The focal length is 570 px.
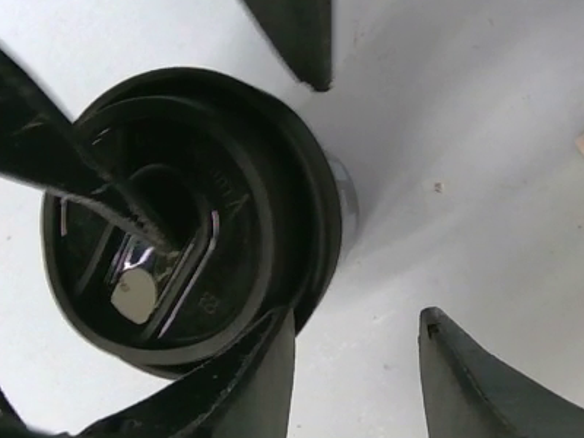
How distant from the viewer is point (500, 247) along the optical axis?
22.3cm

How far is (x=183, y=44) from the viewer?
0.266 meters

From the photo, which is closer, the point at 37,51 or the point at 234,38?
the point at 234,38

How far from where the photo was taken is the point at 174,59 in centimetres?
26.8

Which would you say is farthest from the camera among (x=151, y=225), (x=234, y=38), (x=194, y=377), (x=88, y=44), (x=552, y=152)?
(x=88, y=44)

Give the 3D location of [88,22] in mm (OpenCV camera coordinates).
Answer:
(-94, -91, 282)

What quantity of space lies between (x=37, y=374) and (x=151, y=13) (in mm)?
189

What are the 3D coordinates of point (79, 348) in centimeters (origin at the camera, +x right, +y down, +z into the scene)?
(-10.6, 6.5, 29.6)

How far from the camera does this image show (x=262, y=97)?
0.152 m

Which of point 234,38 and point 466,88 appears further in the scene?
point 234,38

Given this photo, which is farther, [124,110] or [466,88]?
[466,88]

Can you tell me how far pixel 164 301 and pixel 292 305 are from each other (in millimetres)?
34

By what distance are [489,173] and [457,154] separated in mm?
15

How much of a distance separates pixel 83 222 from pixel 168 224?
0.085 ft

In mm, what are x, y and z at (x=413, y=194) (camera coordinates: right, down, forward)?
(51, -10, 234)

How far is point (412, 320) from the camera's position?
0.777 feet

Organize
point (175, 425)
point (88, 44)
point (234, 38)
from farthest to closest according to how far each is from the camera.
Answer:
point (88, 44), point (234, 38), point (175, 425)

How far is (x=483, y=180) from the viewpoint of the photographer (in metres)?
0.224

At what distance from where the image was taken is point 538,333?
0.219 metres

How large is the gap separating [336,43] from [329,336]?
0.411 ft

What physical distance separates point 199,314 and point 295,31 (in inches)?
3.08

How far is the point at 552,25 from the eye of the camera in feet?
0.697

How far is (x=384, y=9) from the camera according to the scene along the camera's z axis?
0.769 ft
